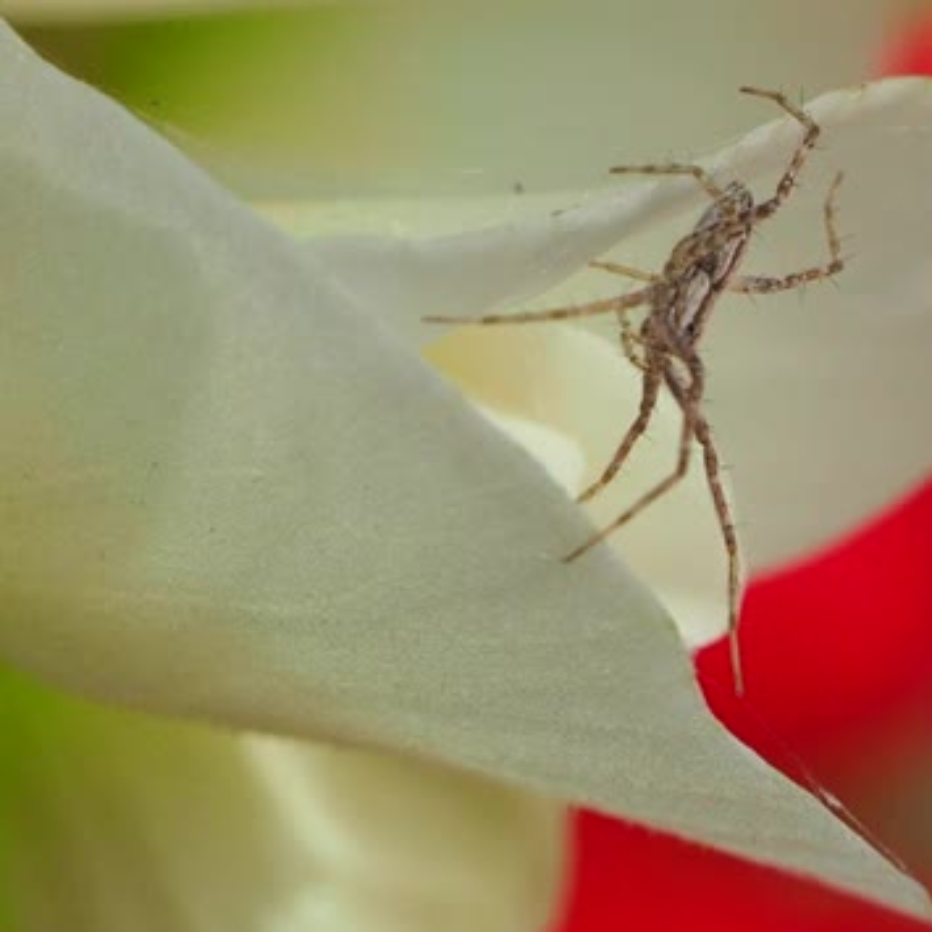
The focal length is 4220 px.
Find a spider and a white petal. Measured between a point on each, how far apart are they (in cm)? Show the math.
Spider: pixel (689, 324), depth ≈ 13.2 cm
White petal: pixel (812, 347), depth ≈ 13.9 cm
Offset across the image ≈ 0.4 cm
Depth offset = 13.9 − 13.2 = 0.7 cm
Distance = √(offset across the image² + depth offset²) = √(0.4² + 0.7²) = 0.8 cm
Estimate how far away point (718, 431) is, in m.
0.139
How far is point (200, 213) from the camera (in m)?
0.104
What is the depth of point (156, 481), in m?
0.113
